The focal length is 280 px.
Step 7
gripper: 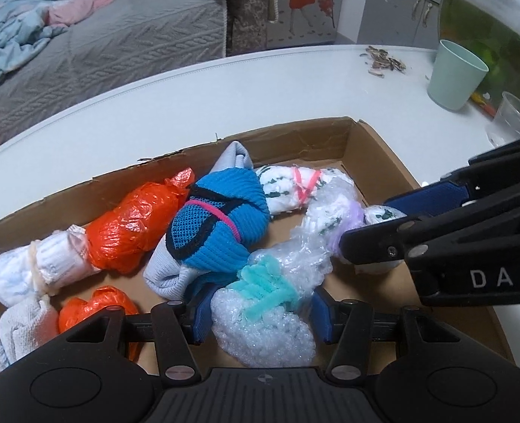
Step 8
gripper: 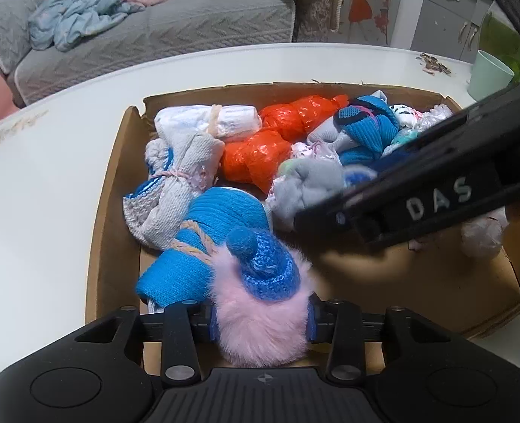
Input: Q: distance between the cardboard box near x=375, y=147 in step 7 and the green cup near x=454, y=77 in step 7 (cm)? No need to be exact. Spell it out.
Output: twenty-two centimetres
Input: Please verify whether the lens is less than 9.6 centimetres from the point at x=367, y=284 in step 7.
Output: no
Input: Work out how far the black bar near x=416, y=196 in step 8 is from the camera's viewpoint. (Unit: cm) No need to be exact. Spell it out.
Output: seven centimetres
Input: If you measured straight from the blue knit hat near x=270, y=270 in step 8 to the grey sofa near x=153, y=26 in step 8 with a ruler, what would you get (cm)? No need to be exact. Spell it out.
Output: one hundred six centimetres
